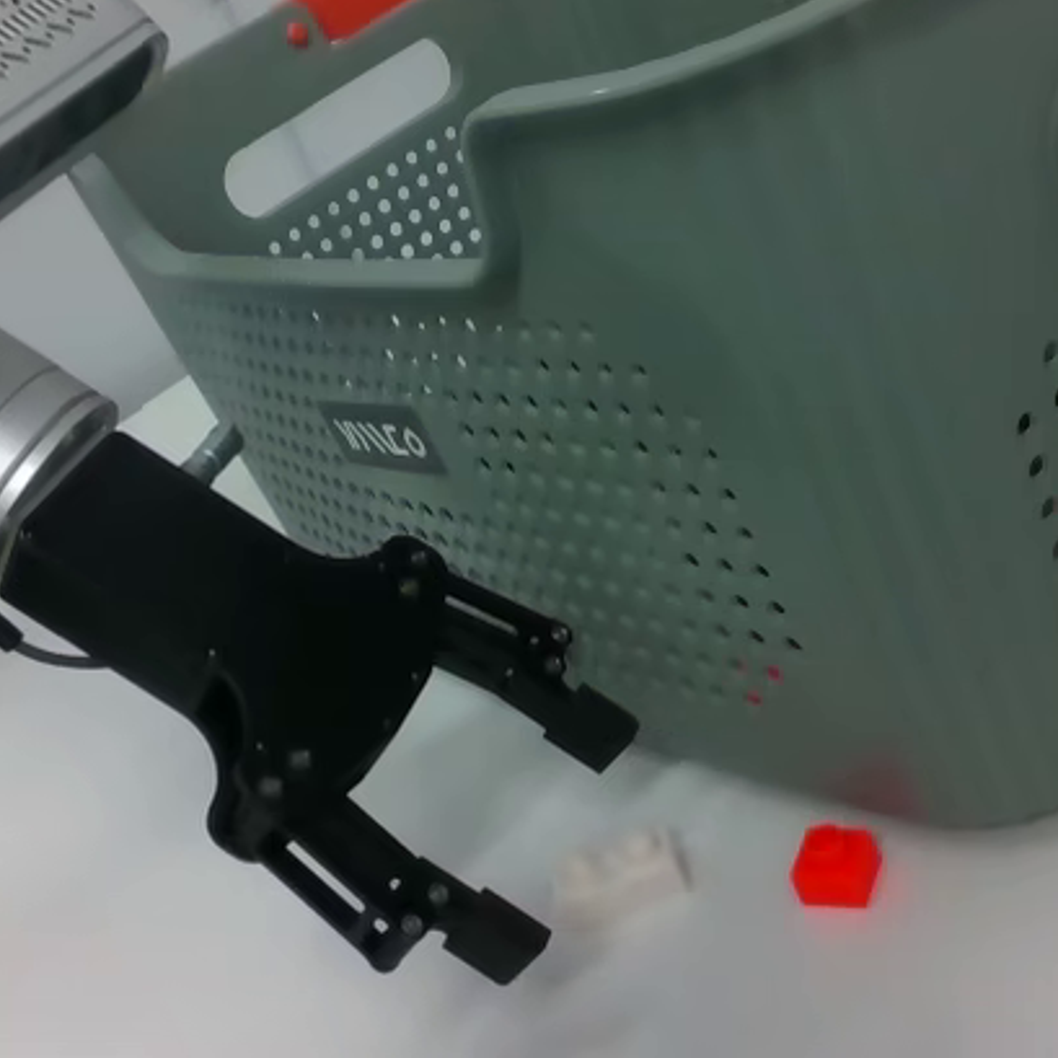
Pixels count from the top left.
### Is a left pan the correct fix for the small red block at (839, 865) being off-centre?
no

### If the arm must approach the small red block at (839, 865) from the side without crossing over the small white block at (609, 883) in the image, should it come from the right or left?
right

